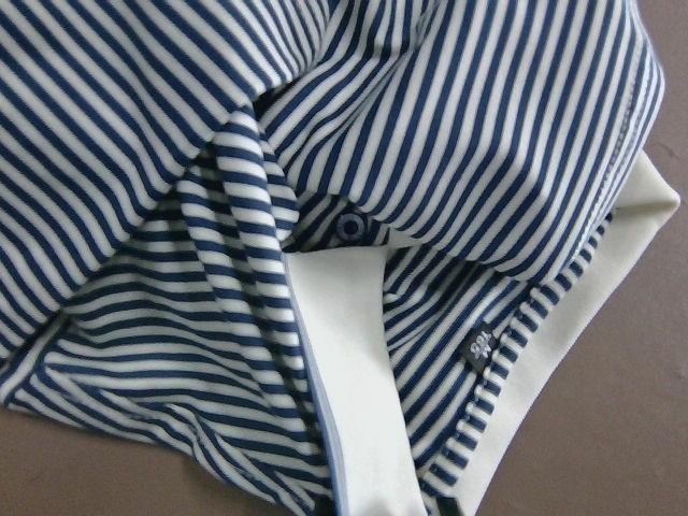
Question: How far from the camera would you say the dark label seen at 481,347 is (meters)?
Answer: 0.173 m.

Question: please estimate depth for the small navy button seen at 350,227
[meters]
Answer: 0.172 m.

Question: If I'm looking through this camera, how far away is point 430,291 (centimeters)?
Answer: 17.7 cm.

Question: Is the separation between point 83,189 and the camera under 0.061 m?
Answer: No.

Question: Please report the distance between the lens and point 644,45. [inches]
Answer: 6.4 in.

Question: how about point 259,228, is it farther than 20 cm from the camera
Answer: No.

